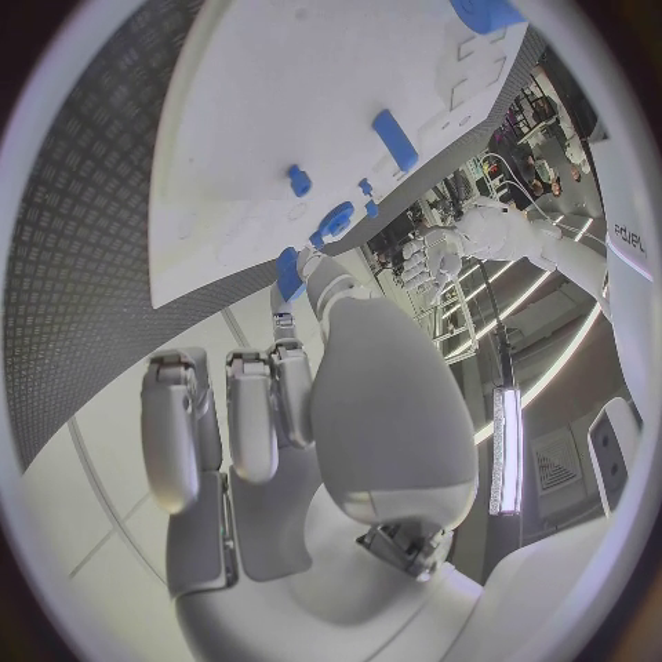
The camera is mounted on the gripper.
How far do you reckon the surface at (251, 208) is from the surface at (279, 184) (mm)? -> 36mm
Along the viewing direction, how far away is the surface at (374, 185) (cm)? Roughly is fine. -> 24cm
